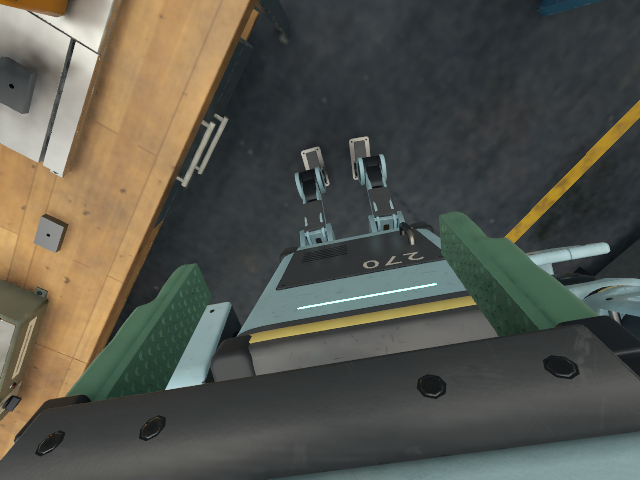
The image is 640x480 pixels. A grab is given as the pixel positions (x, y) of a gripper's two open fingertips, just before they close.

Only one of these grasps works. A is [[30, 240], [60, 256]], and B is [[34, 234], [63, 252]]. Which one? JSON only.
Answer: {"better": "B", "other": "slips"}

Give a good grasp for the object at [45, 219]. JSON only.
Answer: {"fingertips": [[35, 226], [67, 242]]}

